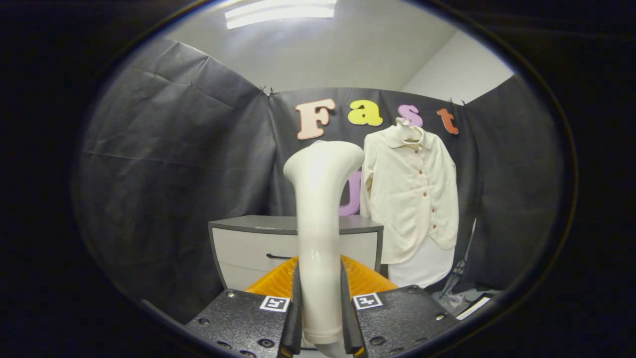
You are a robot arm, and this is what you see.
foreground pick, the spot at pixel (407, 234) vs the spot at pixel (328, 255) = spot at pixel (328, 255)
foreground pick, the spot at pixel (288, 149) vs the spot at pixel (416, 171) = spot at pixel (416, 171)
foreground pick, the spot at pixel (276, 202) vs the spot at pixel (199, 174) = spot at pixel (199, 174)
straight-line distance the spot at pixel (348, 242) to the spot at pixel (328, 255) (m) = 0.30
